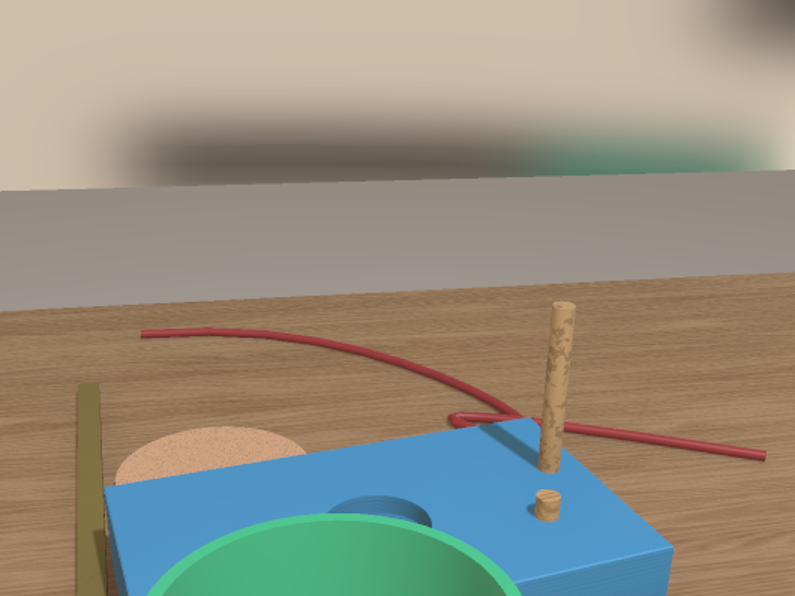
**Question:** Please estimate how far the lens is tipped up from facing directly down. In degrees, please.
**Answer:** 70

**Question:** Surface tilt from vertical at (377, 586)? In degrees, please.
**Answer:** 1

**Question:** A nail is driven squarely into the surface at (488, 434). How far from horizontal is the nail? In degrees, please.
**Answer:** 90

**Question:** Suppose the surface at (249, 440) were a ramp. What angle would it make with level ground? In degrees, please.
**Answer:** 0

